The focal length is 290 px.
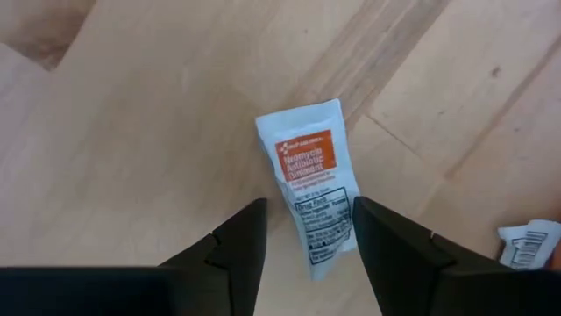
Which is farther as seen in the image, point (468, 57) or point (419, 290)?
point (468, 57)

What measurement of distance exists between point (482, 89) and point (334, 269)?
3.60 inches

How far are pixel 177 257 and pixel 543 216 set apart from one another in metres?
0.152

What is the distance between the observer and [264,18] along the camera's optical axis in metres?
0.094

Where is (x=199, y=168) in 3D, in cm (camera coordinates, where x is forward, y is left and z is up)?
(10.3, 3.0, -0.3)

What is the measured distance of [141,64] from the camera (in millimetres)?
93

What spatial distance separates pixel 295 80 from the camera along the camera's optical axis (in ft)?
0.326

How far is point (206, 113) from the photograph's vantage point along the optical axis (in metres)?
0.099

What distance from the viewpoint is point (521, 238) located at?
124mm

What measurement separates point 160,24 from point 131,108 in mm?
29

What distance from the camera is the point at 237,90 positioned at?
0.322ft

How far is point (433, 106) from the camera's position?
0.107 m

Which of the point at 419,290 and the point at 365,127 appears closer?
the point at 419,290

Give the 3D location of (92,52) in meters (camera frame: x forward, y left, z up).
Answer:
(0.090, 0.061, 0.034)

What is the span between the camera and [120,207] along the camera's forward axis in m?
0.103

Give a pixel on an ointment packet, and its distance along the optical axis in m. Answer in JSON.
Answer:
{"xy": [311, 179], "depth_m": 0.108}

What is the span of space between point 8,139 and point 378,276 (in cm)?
12.7
